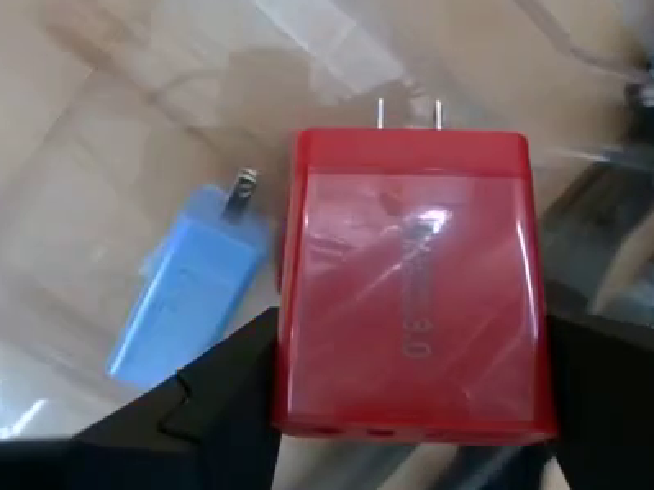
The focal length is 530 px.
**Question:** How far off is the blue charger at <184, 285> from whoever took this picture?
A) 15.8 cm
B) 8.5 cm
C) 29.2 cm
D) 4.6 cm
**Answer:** A

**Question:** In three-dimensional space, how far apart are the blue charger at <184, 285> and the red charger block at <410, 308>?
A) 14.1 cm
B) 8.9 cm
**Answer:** B

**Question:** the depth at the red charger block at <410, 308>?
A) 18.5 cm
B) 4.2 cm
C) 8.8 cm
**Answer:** C

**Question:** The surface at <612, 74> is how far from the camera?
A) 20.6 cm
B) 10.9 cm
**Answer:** A

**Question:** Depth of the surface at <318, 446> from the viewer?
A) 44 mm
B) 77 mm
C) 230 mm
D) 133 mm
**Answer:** C

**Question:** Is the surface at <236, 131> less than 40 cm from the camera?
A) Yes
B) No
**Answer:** A

